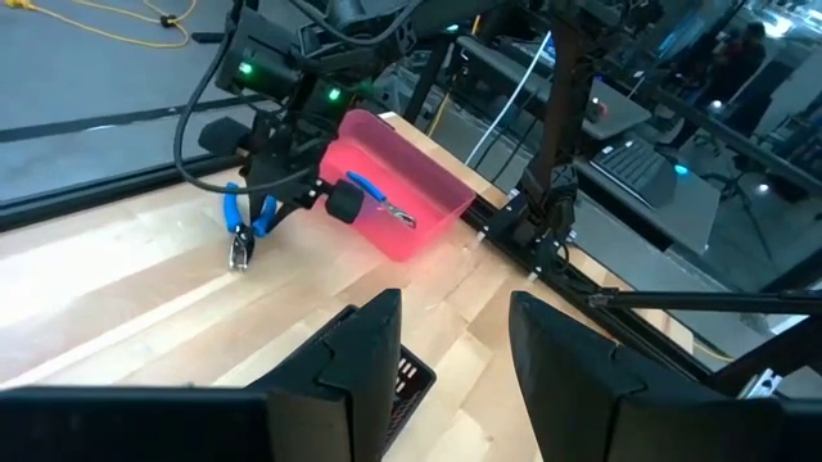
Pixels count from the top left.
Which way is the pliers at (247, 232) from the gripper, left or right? I'm going with left.
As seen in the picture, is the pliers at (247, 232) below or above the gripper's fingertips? In the picture, the pliers at (247, 232) is above the gripper's fingertips.
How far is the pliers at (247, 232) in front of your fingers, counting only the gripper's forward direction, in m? About 0.352m, forward only.
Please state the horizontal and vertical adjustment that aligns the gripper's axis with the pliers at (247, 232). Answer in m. Move 0.204m to the left and 0.105m down.
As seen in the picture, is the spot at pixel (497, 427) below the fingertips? Yes.
